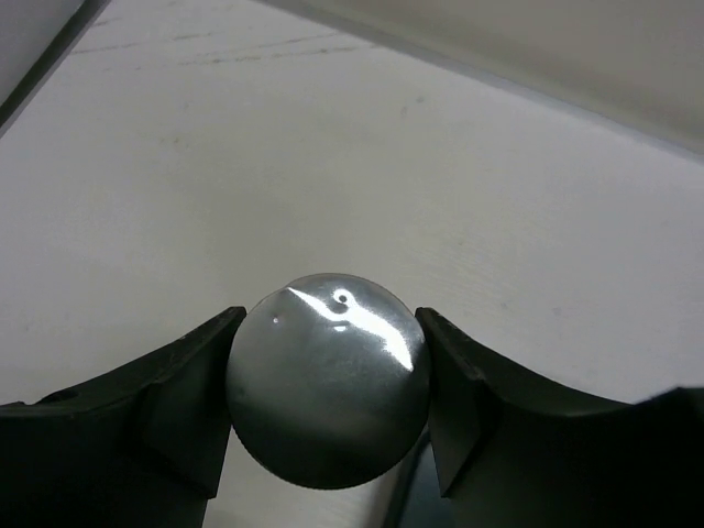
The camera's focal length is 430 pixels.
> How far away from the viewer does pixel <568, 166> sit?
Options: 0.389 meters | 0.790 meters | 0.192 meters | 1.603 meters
0.389 meters
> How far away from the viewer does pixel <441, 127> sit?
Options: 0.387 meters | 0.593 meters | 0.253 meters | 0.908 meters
0.387 meters
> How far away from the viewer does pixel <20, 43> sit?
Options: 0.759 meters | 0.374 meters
0.374 meters
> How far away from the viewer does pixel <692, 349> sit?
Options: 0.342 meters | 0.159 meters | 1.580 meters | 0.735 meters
0.342 meters
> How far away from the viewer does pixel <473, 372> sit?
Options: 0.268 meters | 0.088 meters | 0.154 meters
0.088 meters
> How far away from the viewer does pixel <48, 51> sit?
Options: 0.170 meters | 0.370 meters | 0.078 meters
0.370 meters
